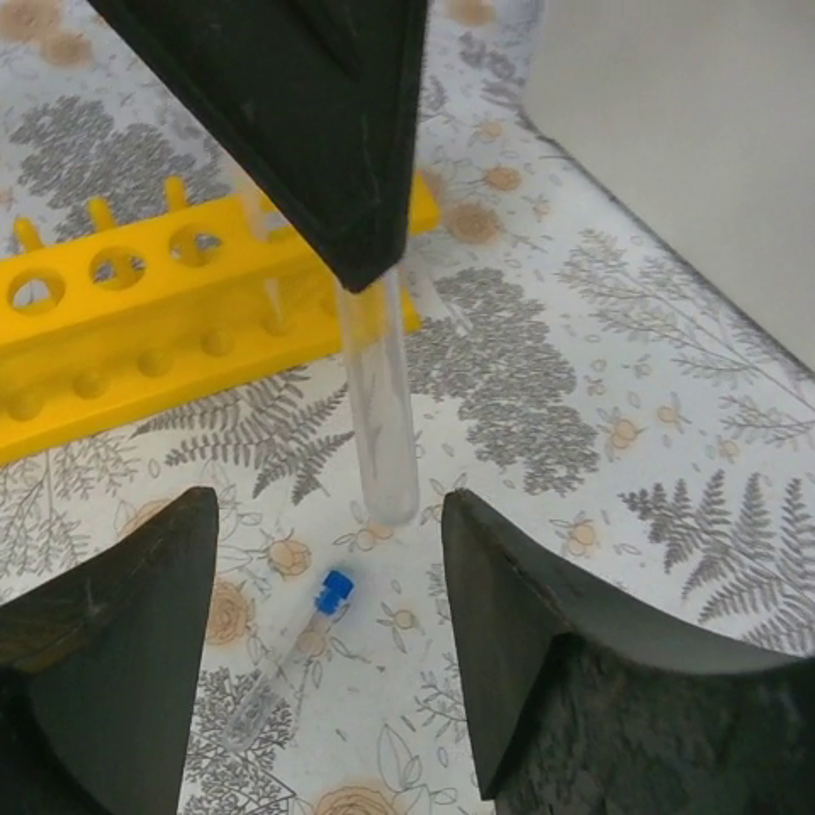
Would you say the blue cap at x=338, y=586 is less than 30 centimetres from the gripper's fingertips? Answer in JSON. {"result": true}
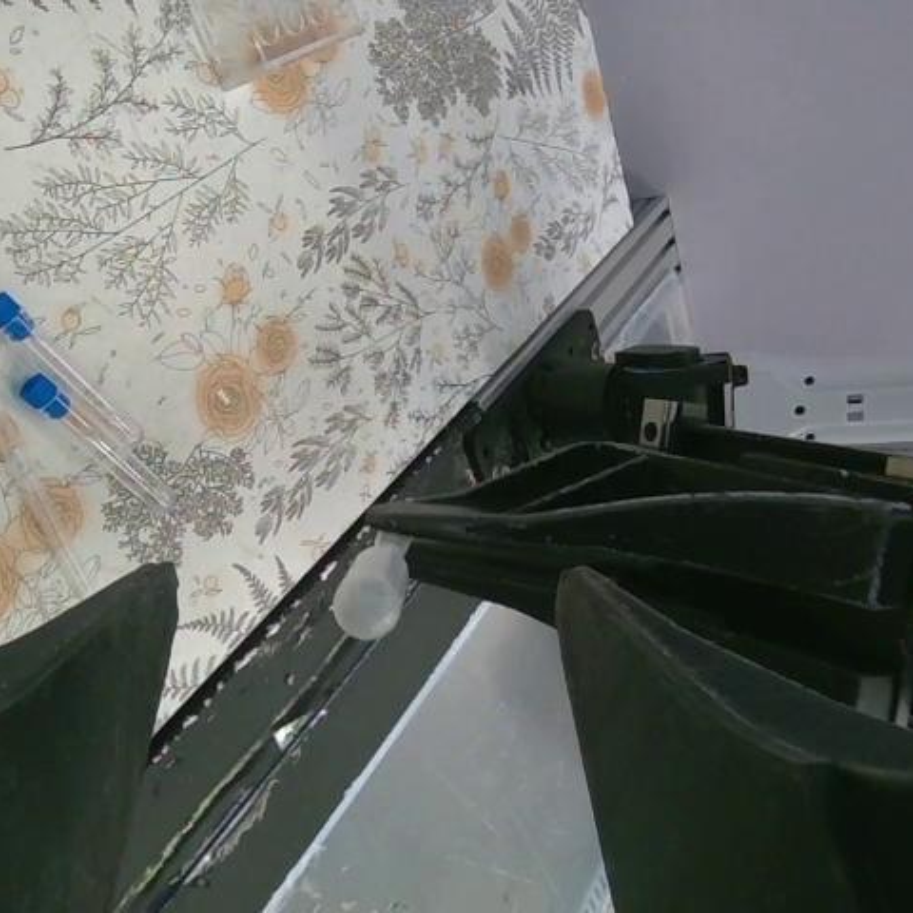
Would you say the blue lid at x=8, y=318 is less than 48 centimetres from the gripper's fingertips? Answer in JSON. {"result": true}
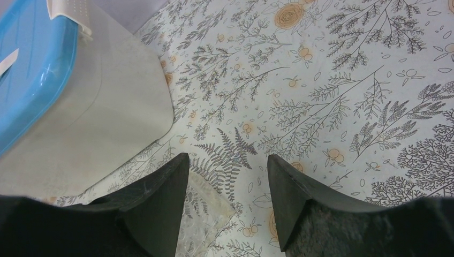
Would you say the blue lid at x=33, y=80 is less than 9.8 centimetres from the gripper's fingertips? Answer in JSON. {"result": false}
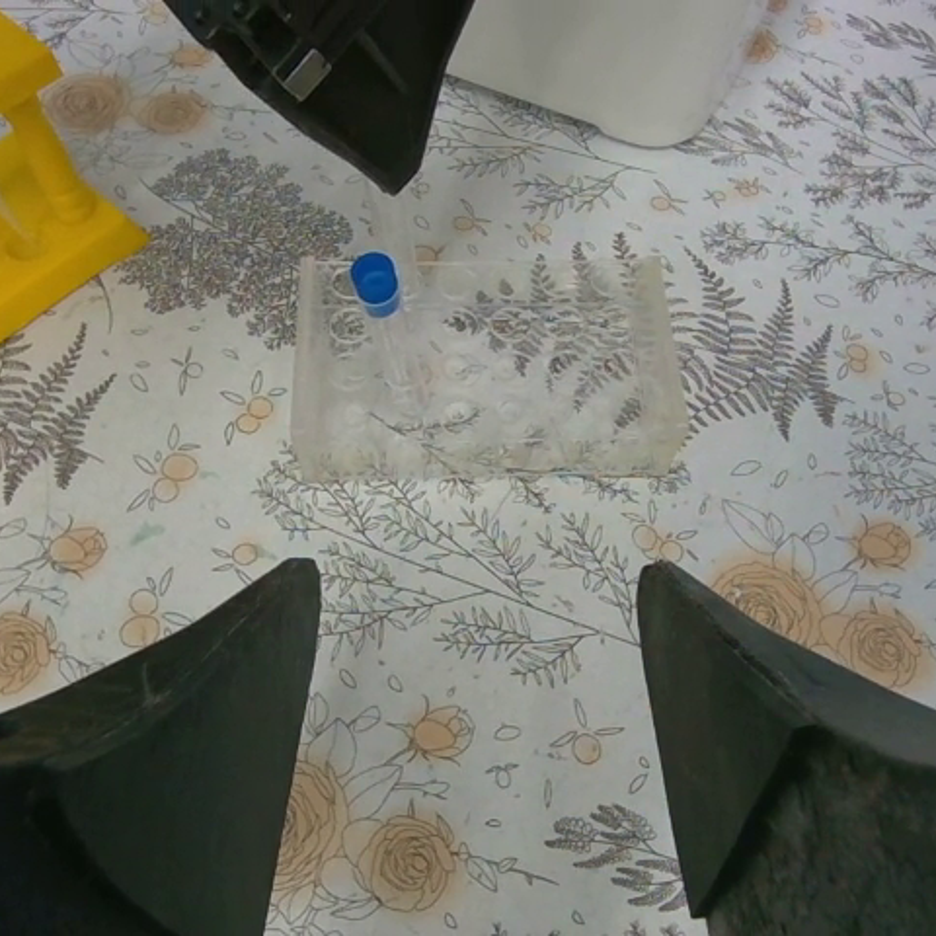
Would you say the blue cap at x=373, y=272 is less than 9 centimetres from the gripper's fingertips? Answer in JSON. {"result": false}
